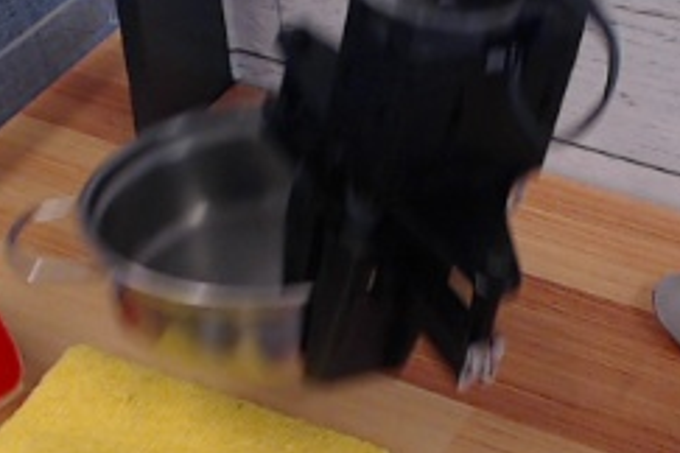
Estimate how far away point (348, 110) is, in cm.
38.3
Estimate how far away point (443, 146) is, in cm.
38.0
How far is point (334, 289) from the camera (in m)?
0.401
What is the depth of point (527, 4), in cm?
36.5
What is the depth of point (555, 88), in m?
0.386
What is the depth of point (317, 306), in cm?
42.7
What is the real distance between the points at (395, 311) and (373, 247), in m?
0.034
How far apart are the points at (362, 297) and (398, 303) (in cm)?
1.1
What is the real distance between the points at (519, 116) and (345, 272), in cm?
5.4
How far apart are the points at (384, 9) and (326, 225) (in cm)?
6.9
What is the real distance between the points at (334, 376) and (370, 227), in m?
0.043
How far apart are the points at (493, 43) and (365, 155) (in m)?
0.039
